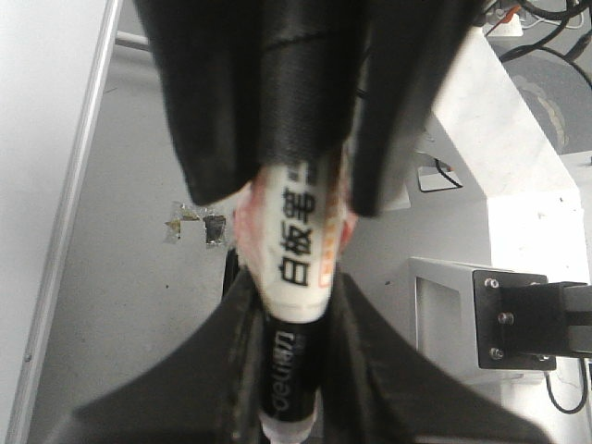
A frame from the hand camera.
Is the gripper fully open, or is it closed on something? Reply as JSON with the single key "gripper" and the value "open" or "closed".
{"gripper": "closed"}
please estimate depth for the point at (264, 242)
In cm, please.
9.1
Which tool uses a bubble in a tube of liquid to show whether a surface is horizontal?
A spirit level
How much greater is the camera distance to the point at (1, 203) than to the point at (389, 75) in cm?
24.9
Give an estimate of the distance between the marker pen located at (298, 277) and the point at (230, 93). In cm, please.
3.7
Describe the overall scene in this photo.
A black gripper is holding up a white and black whiteboard marker with Chinese writing on it, close to the camera. Behind it is a grey surface with a small piece of clear plastic on it. White structures, a black bracket fixed with screws and some dark cables are on the right.
